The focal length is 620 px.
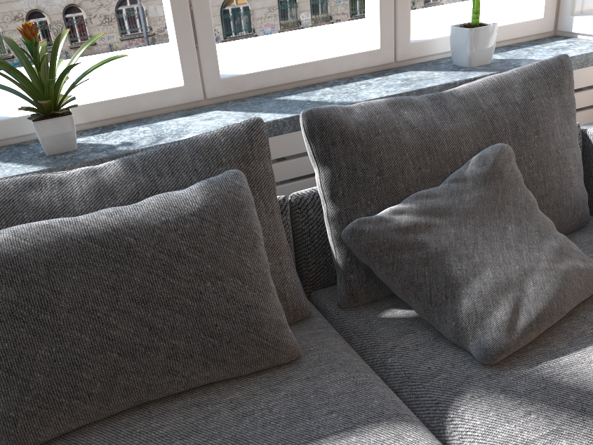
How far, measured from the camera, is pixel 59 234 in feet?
3.96

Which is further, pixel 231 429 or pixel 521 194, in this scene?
pixel 521 194

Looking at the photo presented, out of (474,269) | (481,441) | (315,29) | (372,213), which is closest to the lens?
(481,441)

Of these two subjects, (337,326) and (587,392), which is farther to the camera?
(337,326)

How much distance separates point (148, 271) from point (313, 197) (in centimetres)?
55

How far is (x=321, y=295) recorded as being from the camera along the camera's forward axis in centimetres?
166

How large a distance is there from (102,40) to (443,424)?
55.2 meters

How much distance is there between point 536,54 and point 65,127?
5.11 feet

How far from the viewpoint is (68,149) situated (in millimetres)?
1669

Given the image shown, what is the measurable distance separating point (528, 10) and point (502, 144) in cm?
2991

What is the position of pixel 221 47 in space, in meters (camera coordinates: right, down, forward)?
(-5.84, -13.45, 49.43)

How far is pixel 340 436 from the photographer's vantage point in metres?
1.13

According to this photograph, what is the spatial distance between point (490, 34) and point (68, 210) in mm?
1475

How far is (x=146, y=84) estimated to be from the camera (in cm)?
4641

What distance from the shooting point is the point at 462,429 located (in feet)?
3.80

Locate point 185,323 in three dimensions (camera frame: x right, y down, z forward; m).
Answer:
(-0.22, 0.20, 1.23)

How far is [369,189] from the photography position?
154 centimetres

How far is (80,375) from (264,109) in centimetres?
101

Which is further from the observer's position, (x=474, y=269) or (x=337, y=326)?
(x=337, y=326)

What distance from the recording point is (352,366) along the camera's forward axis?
52.7 inches

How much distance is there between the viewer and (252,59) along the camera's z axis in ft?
153

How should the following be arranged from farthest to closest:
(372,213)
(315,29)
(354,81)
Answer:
(315,29), (354,81), (372,213)

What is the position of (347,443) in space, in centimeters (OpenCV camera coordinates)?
(9, 41, 111)
